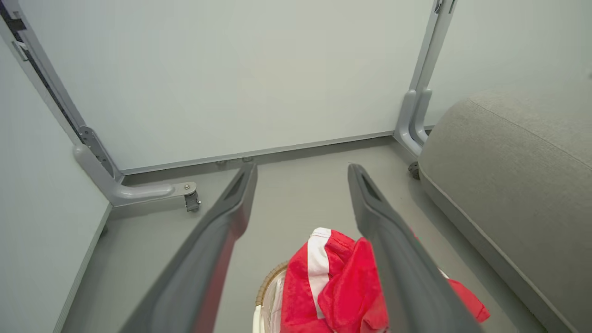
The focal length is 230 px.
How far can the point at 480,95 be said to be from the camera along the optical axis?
19.61 inches

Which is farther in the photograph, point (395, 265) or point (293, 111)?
point (293, 111)

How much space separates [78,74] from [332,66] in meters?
0.622

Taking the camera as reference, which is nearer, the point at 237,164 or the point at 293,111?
the point at 293,111

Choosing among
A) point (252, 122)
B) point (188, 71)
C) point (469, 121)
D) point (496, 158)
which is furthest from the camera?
point (252, 122)

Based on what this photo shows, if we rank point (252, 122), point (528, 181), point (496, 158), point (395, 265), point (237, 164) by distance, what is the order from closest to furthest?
point (395, 265) → point (528, 181) → point (496, 158) → point (252, 122) → point (237, 164)

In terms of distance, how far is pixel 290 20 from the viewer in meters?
0.542

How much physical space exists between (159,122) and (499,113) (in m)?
0.799

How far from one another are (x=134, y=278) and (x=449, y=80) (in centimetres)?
109.6

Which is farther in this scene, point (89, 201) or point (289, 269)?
point (89, 201)

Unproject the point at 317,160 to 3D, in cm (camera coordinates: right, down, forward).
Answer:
(8.2, 0.7, 82.5)

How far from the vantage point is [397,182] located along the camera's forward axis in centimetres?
74.3

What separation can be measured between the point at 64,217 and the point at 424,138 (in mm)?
1020

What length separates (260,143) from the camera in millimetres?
731

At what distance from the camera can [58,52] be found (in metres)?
0.455

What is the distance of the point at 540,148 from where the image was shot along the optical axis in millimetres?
366

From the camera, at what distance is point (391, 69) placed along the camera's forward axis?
693 millimetres

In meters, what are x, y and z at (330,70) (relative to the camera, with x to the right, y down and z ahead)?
(0.101, -0.251, 0.646)

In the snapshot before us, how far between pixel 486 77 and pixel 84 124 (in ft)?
4.231

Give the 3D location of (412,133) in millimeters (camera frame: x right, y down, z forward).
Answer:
(440, -93, 843)

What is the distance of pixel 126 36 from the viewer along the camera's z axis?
1.559ft

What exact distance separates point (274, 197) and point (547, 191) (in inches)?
23.27

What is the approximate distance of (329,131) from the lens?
0.775 metres
